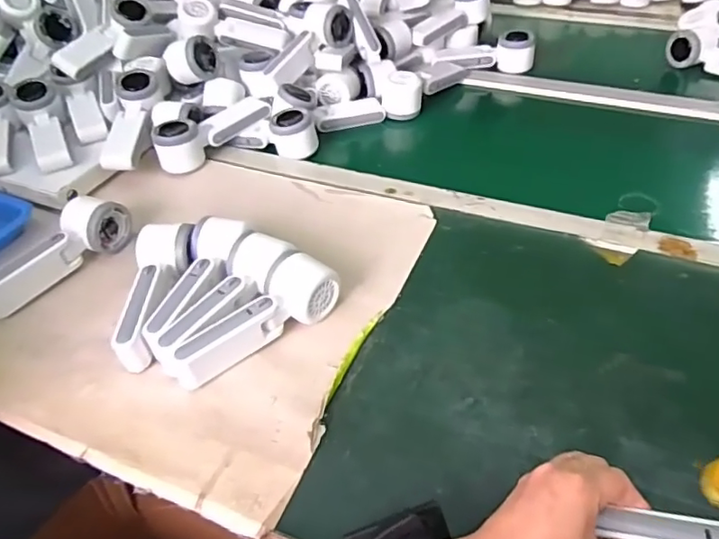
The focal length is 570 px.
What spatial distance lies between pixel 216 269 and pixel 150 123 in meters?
0.321

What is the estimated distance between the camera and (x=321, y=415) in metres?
0.471

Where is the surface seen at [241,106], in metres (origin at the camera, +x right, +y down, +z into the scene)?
(-0.169, -0.231, 0.810)

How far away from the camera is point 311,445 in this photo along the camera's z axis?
0.453m

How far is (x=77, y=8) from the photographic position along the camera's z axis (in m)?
0.903

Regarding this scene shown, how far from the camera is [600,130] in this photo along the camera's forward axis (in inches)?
77.92

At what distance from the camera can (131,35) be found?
2.697ft

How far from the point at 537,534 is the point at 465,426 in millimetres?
143

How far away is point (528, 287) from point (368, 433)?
0.756ft

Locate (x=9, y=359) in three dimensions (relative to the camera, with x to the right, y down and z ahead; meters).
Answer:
(-0.331, 0.085, 0.538)

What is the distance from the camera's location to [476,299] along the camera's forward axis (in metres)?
0.573

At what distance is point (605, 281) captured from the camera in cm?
57.7

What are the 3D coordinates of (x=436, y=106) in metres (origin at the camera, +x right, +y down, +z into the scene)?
(0.126, -0.265, 0.928)

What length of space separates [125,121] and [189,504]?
536mm

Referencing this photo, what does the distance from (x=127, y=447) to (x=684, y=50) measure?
3.282ft

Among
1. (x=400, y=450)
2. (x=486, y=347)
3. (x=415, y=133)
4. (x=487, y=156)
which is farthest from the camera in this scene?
(x=487, y=156)

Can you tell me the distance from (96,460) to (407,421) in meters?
0.255

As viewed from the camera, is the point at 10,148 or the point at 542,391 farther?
the point at 10,148

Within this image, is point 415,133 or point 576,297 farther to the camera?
point 415,133

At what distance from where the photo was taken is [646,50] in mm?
1226

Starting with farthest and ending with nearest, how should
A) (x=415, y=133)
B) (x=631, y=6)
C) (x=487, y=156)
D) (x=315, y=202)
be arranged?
(x=487, y=156) > (x=631, y=6) > (x=415, y=133) > (x=315, y=202)

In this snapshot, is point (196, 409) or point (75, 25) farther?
point (75, 25)

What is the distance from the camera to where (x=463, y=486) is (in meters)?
0.432
